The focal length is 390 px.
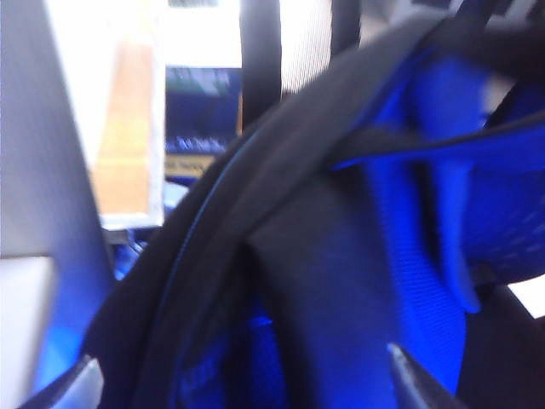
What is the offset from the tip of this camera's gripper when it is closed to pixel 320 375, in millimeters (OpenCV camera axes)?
(23, 20, 38)

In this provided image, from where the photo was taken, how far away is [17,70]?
14.2 cm

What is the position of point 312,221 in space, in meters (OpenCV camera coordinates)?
(0.012, 0.006, 0.139)

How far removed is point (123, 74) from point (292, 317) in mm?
360

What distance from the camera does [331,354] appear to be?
0.442ft

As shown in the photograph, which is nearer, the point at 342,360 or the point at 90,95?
the point at 342,360

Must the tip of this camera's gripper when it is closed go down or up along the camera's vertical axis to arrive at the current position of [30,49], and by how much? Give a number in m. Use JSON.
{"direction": "up", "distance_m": 0.094}

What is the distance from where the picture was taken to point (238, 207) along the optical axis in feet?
0.45

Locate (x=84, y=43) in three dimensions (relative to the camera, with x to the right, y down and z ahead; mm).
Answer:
(-149, -124, 296)

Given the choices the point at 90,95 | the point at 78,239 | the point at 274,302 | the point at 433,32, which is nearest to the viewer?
the point at 274,302

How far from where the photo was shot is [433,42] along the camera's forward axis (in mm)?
172

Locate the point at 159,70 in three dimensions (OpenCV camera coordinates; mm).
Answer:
(-130, -147, 421)

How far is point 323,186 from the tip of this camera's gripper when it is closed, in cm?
7.1

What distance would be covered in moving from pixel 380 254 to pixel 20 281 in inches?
7.11

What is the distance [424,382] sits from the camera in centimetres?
8.0

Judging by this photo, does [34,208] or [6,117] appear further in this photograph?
[34,208]

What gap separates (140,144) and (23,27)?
207 mm

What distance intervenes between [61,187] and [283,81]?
236 mm

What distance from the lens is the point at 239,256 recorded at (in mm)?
131

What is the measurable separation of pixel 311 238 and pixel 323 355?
0.04 m

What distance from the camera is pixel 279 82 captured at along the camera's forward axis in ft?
1.20

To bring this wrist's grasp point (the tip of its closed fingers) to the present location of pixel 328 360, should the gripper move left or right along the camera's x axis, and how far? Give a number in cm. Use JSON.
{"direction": "right", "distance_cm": 2.6}

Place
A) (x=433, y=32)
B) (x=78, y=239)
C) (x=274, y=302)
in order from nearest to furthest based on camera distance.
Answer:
(x=274, y=302) → (x=433, y=32) → (x=78, y=239)

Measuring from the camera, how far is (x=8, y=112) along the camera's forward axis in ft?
0.50

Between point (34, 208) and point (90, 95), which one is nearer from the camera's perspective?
point (34, 208)

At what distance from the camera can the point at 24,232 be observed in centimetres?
20.3
